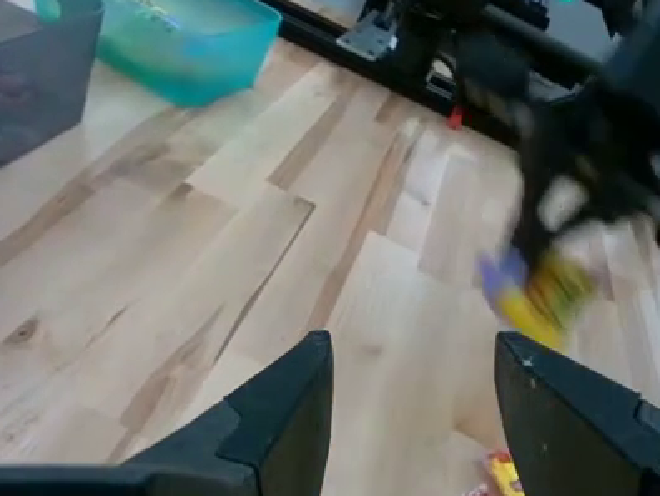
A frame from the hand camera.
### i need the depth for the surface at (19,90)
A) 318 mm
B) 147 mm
A

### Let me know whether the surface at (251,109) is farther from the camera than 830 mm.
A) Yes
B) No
B

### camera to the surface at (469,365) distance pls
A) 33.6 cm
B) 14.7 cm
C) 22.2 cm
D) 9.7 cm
A

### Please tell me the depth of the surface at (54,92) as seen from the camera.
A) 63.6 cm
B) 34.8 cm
B

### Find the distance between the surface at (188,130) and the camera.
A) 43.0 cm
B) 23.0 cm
A

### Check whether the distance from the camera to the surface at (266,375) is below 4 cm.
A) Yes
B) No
B

